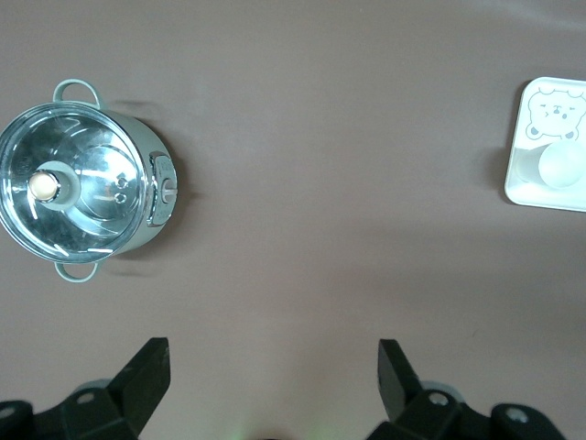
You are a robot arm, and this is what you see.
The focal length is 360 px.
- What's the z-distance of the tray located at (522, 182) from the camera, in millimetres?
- approx. 627 mm
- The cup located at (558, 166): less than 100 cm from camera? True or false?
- true
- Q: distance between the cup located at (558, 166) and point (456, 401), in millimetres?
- approx. 589 mm
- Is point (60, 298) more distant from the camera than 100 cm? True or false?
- false
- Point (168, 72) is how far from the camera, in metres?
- approx. 0.633 m
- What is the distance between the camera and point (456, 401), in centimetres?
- approx. 10.2 cm
